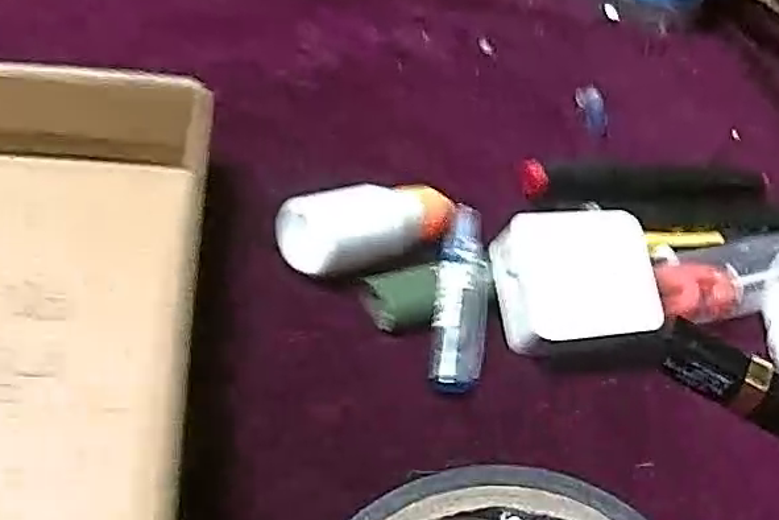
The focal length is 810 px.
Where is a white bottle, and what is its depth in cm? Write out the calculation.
Position in the image: (357, 231)
Edges: (358, 185), (373, 271)
Size in pixels = sqrt((373 - 358)**2 + (271 - 185)**2) = 87 px
Actual size ~ 3.1 cm
Depth = focal length * actual size / size in pixels = 810 * 3.1 / 87 = 28.9 cm
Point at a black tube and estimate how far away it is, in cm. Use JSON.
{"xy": [746, 380], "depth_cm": 28.1}
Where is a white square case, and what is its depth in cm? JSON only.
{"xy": [575, 284], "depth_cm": 27.1}
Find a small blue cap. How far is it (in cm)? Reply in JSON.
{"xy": [591, 106], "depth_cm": 41.6}
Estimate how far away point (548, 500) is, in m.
0.11
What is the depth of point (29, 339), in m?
0.22
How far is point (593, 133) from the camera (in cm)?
40.9
